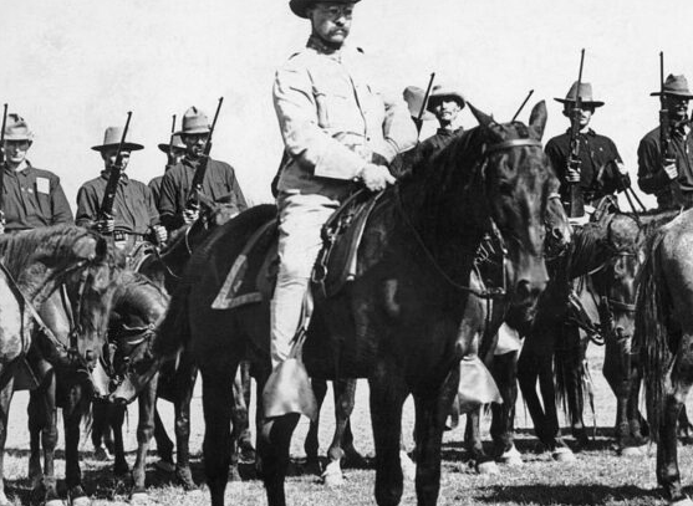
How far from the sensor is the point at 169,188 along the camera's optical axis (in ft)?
56.9

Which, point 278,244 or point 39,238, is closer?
point 278,244

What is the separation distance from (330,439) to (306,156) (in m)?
10.6

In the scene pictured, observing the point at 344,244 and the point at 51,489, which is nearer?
the point at 344,244

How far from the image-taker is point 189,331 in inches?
356

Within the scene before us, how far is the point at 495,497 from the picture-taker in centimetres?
1118

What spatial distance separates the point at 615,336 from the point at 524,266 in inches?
323

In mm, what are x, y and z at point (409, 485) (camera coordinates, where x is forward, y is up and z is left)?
(12605, -2211, -602)

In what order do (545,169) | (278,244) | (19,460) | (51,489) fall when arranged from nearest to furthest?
(545,169) → (278,244) → (51,489) → (19,460)

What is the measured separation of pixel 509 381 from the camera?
557 inches

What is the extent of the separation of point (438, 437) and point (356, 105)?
7.07ft

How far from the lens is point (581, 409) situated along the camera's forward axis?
15.2 metres

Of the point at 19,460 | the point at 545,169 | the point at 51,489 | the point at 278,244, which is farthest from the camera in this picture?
the point at 19,460

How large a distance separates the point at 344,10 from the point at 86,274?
4.88 metres

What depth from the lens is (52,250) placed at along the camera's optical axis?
40.1ft

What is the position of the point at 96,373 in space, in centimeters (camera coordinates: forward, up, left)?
(1256, -113, 235)

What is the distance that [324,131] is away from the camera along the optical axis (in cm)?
810

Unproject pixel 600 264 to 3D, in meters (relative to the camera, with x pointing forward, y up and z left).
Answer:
(14.84, -0.12, -2.84)

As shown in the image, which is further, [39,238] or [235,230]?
[39,238]

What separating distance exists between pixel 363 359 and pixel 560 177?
27.4 ft

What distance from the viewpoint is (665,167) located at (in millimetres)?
15381

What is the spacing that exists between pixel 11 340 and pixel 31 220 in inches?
153

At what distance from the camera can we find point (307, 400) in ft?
24.1
